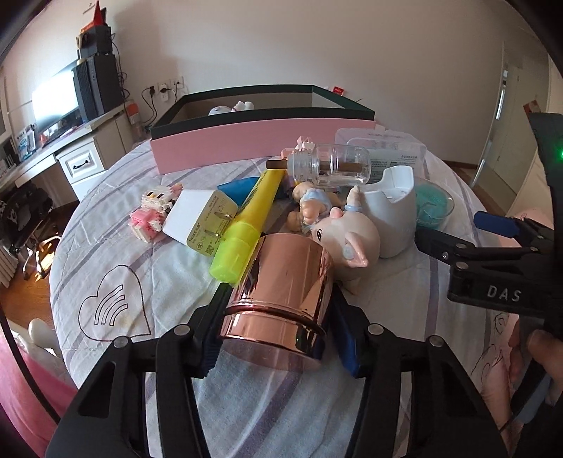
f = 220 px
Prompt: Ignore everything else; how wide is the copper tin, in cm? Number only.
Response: 4.0

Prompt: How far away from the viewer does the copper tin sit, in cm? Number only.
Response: 7.5

